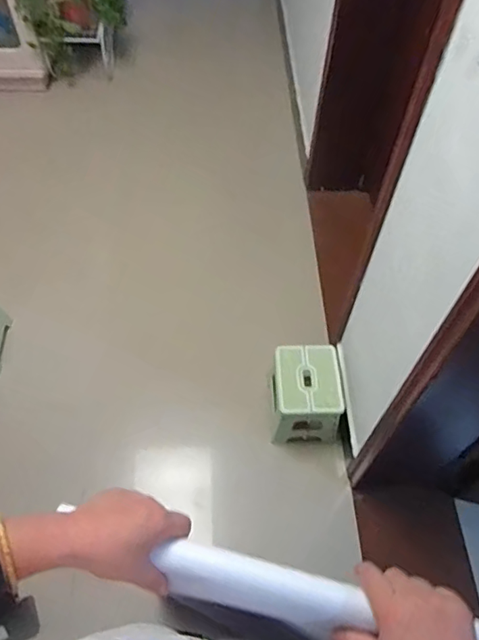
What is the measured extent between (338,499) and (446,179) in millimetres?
966

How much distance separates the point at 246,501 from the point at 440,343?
3.421 ft

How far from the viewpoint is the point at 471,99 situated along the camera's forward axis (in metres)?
0.786

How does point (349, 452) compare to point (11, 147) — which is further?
point (11, 147)

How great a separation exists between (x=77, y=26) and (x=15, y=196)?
77.0 cm

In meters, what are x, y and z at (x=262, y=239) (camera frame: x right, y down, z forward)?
(0.099, -0.337, 2.186)

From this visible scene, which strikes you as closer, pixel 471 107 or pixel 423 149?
pixel 471 107

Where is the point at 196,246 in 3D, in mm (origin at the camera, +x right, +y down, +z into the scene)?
(-195, -327, 2325)

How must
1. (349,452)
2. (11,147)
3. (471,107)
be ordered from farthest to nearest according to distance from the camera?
(11,147) > (349,452) > (471,107)

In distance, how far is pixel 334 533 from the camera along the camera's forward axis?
4.671 feet

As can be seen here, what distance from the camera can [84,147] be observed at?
254.1 centimetres

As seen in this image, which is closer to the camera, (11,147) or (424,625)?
(424,625)

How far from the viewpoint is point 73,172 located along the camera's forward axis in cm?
251.9

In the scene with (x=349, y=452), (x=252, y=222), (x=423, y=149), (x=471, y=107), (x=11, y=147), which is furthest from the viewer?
(x=11, y=147)

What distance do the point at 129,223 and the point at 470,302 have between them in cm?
193.3

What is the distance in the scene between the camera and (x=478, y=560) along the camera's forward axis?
72.87 inches

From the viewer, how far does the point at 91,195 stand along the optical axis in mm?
2478

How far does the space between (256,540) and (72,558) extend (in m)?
1.308

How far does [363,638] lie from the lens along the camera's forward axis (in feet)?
1.382

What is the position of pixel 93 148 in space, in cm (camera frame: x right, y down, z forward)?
(-70.9, -82.7, 254.4)

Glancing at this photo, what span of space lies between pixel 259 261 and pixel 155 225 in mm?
577

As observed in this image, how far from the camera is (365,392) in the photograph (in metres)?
1.329

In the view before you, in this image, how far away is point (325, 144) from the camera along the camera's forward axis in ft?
6.346
